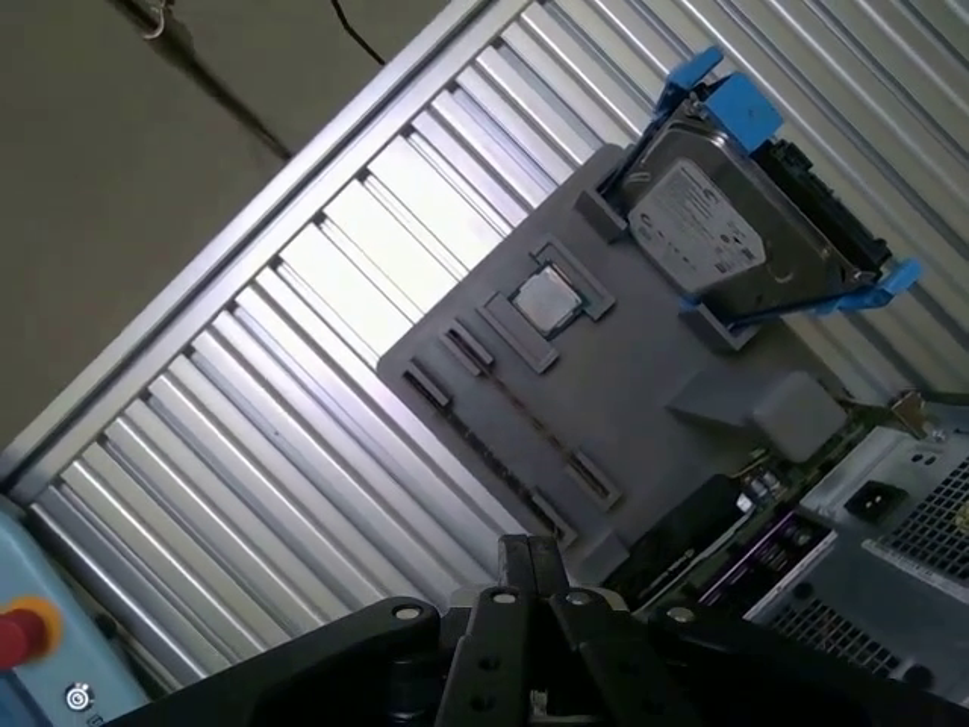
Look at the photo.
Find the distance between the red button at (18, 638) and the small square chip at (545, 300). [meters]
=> Around 0.351 m
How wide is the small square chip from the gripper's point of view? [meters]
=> Around 0.034 m
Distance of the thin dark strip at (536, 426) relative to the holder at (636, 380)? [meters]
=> Around 0.068 m
